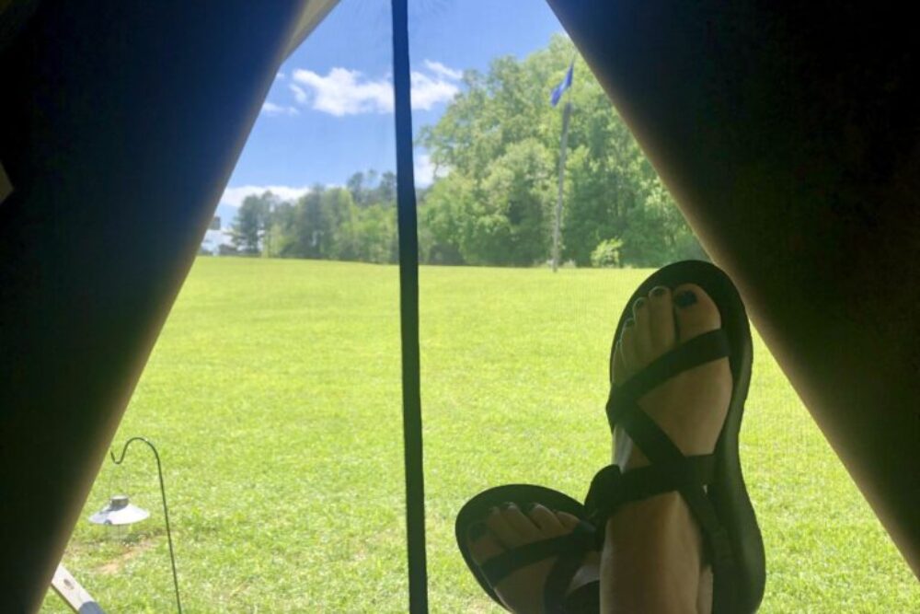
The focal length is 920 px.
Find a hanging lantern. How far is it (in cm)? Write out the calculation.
Position in the image: (119, 513)
Endpoints: (89, 516), (149, 512)
Apparent size = √((149 − 89)² + (516 − 512)²) = 60 px
True size ≈ 18.0 cm
Distance = focal length × true size ÷ apparent size = 920 × 18.0 ÷ 60 = 276.0 cm
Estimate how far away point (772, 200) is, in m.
1.674
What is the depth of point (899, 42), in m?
1.577
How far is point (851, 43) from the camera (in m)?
1.595
